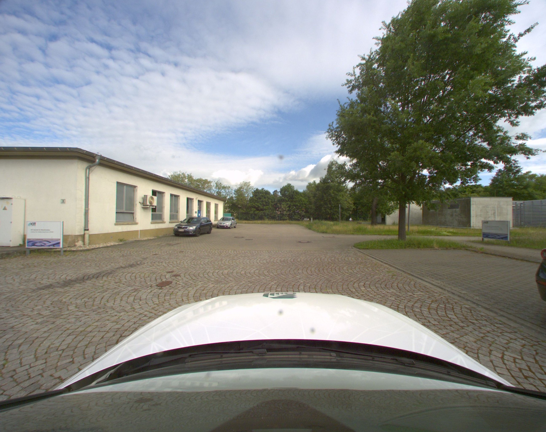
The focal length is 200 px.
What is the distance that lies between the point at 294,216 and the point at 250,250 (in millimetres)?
49379

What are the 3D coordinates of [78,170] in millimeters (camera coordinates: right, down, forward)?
(-8837, -1948, 9077)

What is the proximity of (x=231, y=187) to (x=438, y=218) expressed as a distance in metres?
49.8

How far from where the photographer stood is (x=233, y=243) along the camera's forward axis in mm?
12315

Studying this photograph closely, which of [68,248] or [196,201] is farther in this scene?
[196,201]

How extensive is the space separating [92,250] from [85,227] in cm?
151

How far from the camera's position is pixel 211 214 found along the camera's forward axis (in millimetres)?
26281

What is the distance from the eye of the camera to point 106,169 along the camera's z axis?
10.5 metres

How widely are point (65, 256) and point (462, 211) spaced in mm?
36995

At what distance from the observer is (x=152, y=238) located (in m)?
13.0

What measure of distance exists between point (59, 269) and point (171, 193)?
459 inches

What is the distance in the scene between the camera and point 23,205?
894 centimetres

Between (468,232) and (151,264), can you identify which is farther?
(468,232)

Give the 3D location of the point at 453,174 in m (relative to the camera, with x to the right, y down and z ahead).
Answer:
(8.14, -1.81, 9.44)

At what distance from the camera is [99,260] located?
690 centimetres

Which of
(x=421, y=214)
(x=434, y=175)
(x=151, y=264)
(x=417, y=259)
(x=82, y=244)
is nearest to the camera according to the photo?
(x=151, y=264)

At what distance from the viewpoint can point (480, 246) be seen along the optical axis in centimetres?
931

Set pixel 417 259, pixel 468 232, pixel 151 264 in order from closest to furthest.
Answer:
pixel 151 264 → pixel 417 259 → pixel 468 232

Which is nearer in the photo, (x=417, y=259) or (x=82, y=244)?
(x=417, y=259)

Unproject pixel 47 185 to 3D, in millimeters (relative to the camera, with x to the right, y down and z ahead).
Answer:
(-10202, -1266, 9073)

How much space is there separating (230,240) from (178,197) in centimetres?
783

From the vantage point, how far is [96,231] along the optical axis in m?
9.99

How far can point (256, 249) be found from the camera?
30.5ft
